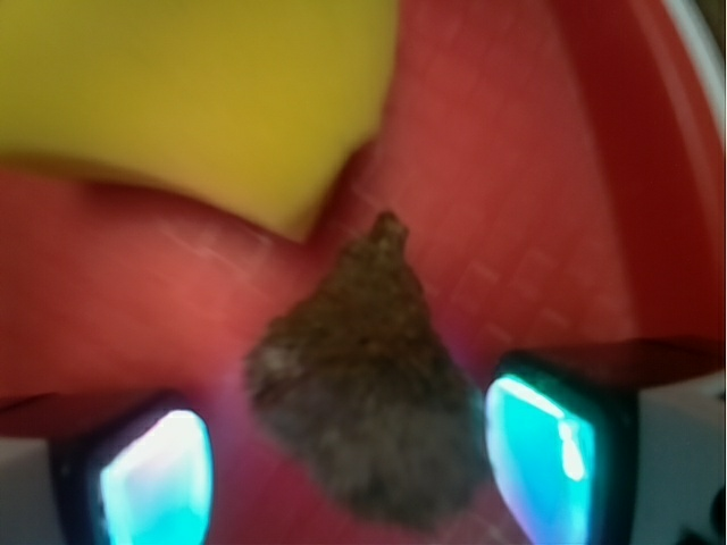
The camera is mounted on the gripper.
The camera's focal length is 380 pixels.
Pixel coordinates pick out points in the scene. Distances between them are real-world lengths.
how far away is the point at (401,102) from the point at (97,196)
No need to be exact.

7cm

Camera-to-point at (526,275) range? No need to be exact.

8cm

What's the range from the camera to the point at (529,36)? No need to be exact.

8cm

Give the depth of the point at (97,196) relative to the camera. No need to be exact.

7cm

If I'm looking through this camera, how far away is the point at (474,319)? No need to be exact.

8cm

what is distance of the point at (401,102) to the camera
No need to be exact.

8cm

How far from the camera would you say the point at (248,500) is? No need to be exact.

8cm

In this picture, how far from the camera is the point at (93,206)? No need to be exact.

7cm

